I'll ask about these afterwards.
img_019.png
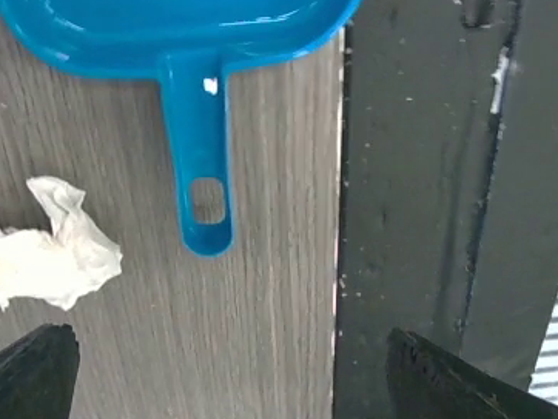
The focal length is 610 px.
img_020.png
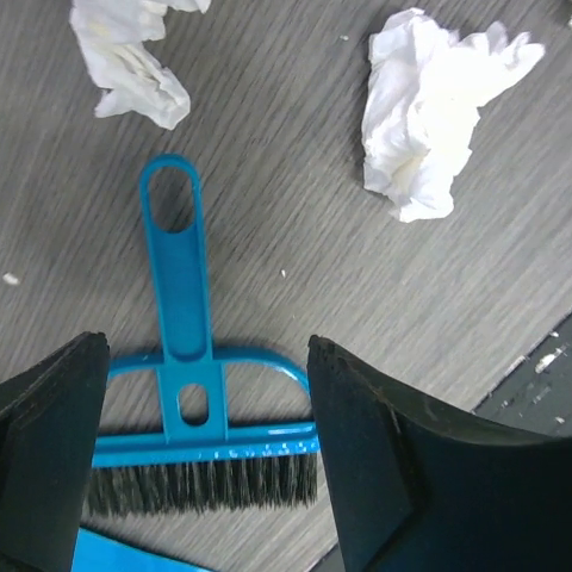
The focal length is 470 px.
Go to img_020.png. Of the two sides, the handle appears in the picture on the left.
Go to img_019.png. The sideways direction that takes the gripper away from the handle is right.
